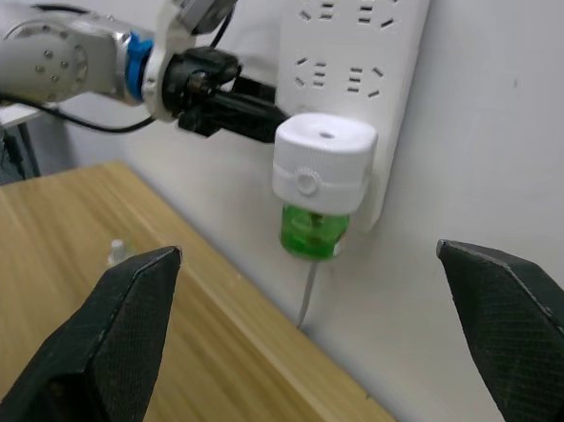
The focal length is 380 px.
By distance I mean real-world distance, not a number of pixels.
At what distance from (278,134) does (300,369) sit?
0.854 ft

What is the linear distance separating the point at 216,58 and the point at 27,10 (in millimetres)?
130

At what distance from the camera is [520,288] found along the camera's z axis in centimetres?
7.1

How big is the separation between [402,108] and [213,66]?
138 millimetres

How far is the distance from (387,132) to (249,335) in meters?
0.272

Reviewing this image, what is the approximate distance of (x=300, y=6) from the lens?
0.242m

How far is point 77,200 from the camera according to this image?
594 mm

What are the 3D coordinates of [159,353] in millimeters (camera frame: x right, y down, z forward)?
(-28, 32, 84)

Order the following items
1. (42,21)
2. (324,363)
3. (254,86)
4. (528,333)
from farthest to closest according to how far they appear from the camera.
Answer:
(324,363) → (254,86) → (42,21) → (528,333)

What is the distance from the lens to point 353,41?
240 millimetres

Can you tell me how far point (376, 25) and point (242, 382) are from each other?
12.93 inches

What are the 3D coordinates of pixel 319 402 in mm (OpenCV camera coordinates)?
(36, 185, 359)

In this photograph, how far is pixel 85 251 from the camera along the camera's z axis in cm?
49.5

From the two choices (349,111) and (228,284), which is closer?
(349,111)

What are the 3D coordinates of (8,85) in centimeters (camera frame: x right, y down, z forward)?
(-18.1, -8.3, 24.5)

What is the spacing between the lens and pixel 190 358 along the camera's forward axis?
38.0 centimetres

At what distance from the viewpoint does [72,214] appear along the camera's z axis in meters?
0.560

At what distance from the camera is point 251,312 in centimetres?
44.0

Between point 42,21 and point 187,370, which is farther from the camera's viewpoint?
point 187,370

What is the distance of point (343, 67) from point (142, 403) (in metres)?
0.233

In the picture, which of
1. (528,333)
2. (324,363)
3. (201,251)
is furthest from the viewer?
(201,251)

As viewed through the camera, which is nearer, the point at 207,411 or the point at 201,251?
the point at 207,411

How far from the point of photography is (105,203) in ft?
1.954
